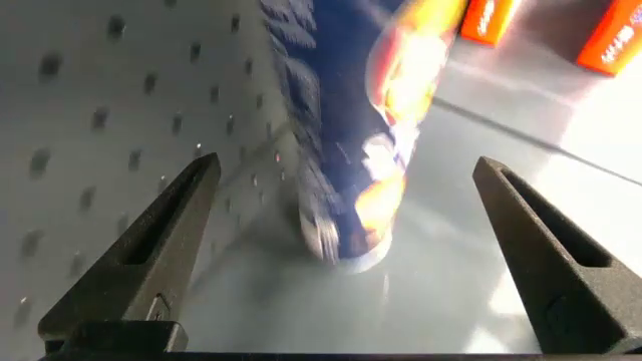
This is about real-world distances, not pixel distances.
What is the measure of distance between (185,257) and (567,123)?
0.333 metres

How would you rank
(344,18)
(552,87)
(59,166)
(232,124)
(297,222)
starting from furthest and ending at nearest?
(552,87) > (297,222) > (232,124) > (59,166) > (344,18)

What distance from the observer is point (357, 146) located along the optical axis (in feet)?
0.422

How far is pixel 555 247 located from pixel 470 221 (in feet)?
0.552

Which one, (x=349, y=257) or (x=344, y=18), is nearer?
(x=344, y=18)

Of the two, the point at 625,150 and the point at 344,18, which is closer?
the point at 344,18

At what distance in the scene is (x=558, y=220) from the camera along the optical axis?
90 mm

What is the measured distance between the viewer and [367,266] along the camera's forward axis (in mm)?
225

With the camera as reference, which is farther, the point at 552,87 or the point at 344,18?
the point at 552,87

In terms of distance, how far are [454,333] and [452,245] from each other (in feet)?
0.191

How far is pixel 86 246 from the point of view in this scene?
14.6 centimetres

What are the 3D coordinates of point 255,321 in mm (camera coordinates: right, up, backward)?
(-42, -85, -209)

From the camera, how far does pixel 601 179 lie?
258 mm

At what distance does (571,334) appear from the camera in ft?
0.249

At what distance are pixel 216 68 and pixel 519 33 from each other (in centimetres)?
36.5

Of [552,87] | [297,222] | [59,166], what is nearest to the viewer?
[59,166]

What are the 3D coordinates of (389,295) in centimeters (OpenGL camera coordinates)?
(4.4, -7.0, -21.4)

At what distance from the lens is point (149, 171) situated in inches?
6.08

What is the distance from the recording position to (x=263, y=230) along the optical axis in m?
0.242

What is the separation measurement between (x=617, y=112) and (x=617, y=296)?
1.046 ft

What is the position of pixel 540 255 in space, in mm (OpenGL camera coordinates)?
(57, -18, -87)

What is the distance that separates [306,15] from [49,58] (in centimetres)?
8.2

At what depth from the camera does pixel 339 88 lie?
0.107 meters
